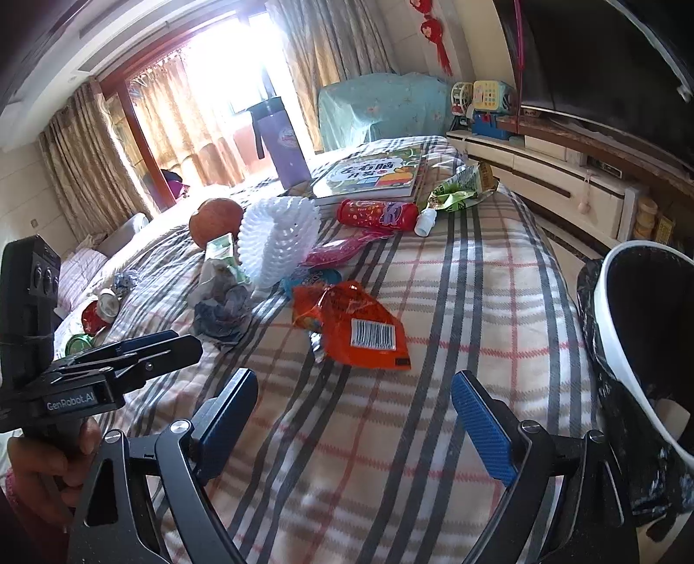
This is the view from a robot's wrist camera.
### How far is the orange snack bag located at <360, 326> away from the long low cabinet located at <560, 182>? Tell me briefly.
~45.1 inches

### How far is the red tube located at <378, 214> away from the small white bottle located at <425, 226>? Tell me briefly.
~2.0 inches

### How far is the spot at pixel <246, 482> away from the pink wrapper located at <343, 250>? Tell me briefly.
~7.2 inches

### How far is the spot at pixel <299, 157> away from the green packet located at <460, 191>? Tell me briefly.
~13.2 inches

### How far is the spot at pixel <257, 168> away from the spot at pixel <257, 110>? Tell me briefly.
~135.0 inches

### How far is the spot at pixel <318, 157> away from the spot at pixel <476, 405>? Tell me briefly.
~25.5 inches

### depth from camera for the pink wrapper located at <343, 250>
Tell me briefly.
8.4 inches or so.

